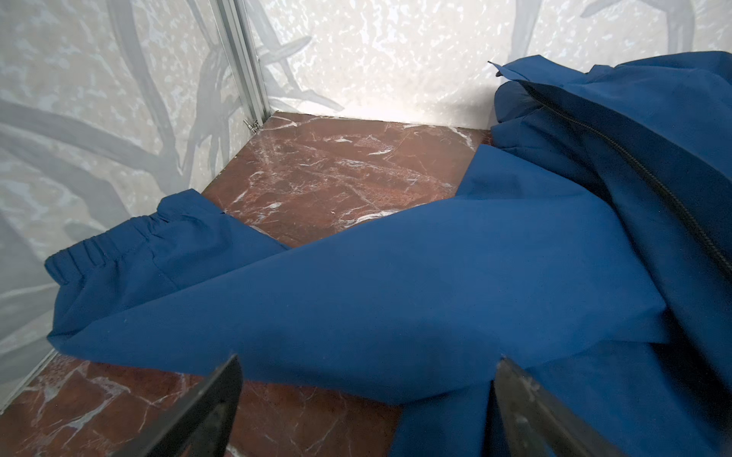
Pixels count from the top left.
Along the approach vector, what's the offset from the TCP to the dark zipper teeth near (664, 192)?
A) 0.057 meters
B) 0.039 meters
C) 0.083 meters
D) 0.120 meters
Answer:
C)
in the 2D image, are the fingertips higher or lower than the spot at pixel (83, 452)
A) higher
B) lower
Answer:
A)
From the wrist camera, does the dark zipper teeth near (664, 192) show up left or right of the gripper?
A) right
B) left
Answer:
A)
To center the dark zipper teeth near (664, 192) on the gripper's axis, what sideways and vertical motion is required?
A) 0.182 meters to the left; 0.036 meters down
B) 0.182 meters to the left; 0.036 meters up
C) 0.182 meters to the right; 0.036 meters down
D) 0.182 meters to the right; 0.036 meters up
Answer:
D)
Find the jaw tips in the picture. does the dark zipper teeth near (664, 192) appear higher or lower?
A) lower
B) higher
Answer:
B)
